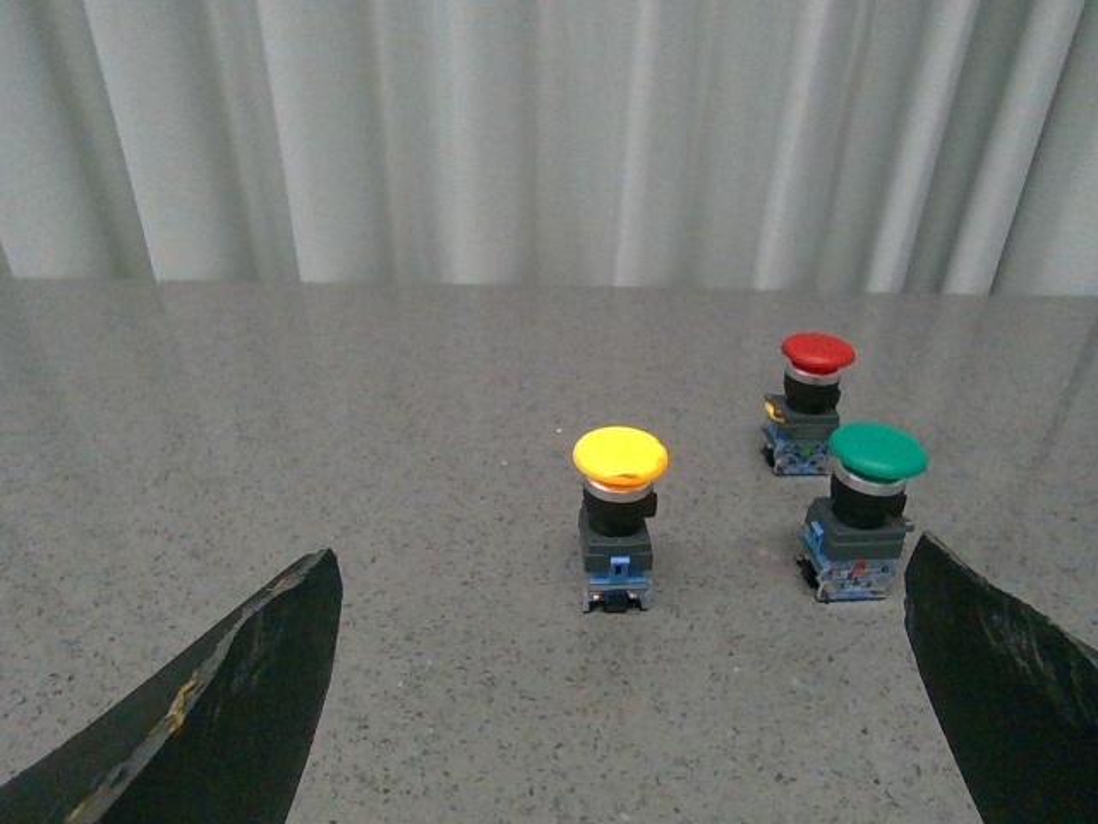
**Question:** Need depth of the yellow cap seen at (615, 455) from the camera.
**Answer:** Around 27.3 cm

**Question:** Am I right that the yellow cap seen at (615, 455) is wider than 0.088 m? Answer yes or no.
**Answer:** No

